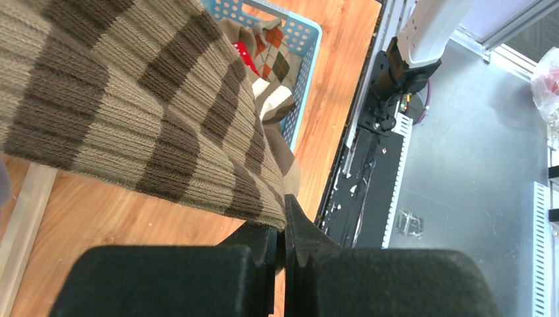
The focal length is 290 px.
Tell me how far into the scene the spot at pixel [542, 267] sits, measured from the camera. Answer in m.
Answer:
Approximately 0.589 meters.
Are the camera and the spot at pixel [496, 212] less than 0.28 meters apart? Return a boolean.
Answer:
False
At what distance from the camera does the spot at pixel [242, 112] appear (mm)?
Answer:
Looks like 109 millimeters.
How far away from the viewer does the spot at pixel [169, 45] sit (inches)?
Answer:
Close to 3.1 inches.
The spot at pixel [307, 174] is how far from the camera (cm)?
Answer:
I'd say 50.3 centimeters.
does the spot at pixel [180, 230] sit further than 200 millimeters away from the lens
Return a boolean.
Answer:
True
